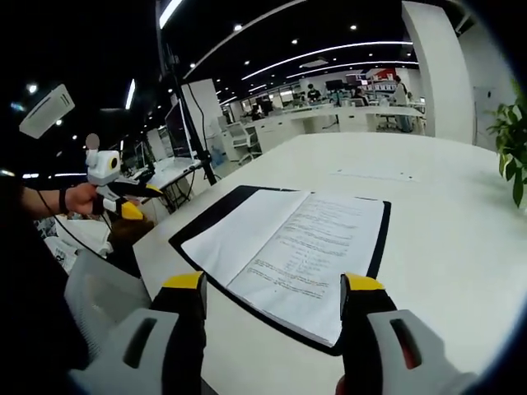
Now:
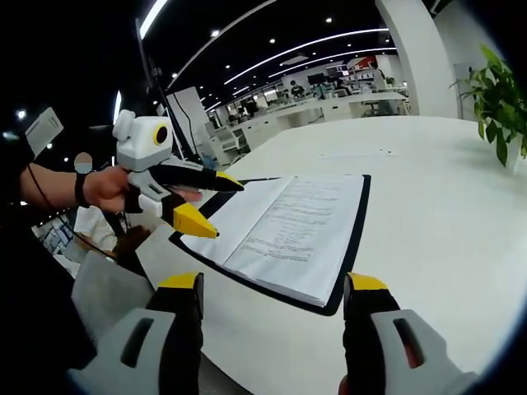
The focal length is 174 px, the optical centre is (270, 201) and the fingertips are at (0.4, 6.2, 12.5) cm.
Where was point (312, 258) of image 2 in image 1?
[326, 296]
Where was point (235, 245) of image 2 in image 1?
[241, 265]
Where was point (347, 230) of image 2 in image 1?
[364, 266]
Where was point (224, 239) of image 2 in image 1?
[229, 255]
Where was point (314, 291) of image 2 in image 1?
[324, 333]
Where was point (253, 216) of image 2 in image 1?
[262, 233]
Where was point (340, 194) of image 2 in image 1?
[359, 222]
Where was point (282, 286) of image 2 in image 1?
[291, 323]
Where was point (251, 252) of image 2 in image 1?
[259, 277]
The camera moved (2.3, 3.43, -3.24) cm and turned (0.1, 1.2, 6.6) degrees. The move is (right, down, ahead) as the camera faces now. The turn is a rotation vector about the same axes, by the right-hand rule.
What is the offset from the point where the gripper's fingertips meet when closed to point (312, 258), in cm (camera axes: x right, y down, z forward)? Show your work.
In image 1: (326, 296)
Lens distortion: too large to triangulate
Depth ≈ 22.8 cm
Right of the camera ≈ 5.9 cm
Down from the camera ≈ 8.0 cm
From the fingertips = (right, down, depth) − fingertips = (5.9, 8.0, 22.8) − (0.4, 6.2, 12.5) = (5.5, 1.8, 10.3) cm
Would closing now pinch that exact spot? no
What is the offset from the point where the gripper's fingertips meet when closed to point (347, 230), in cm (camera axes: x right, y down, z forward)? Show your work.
In image 1: (364, 266)
Lens distortion: too large to triangulate
Depth ≈ 24.9 cm
Right of the camera ≈ 12.1 cm
Down from the camera ≈ 4.6 cm
From the fingertips = (right, down, depth) − fingertips = (12.1, 4.6, 24.9) − (0.4, 6.2, 12.5) = (11.7, -1.6, 12.4) cm
Would closing now pinch that exact spot? no
